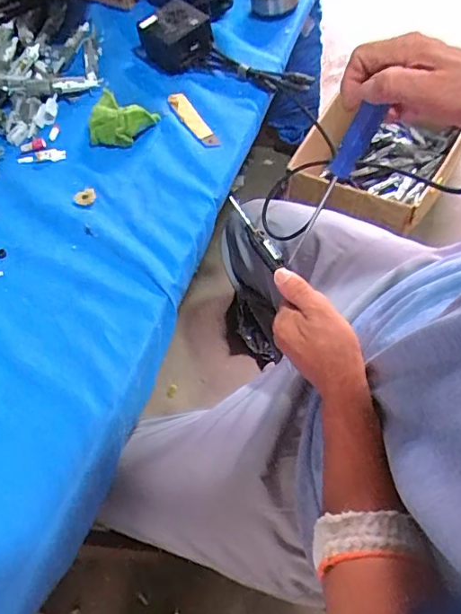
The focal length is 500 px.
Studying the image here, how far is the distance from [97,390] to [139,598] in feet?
2.173

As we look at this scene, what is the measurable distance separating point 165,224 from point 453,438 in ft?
1.237

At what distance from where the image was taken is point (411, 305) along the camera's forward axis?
17.95 inches

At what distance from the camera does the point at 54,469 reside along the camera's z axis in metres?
0.447

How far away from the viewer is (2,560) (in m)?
0.419

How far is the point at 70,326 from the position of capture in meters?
0.518

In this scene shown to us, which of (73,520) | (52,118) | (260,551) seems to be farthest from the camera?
(52,118)

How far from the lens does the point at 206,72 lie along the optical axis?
66.0cm

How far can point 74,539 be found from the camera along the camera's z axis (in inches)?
17.49

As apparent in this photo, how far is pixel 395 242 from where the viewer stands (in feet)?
1.985

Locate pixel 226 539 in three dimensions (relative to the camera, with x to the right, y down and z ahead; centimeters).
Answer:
(-0.5, 23.4, 50.6)

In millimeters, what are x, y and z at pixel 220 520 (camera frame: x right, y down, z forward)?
(-10, 214, 505)

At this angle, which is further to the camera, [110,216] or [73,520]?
[110,216]

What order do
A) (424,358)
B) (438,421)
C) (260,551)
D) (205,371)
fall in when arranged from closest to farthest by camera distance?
(438,421) → (424,358) → (260,551) → (205,371)

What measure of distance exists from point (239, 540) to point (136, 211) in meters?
0.372

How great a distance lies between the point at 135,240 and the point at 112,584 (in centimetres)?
73.6

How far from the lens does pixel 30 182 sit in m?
0.619

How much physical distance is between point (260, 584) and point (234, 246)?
446 mm

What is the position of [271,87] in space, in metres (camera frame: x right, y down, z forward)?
(0.052, -0.279, 0.634)

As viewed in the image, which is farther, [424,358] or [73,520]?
[73,520]

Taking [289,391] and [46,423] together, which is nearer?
[46,423]

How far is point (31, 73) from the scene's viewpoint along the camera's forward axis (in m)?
0.691

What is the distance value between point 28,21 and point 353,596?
824 mm
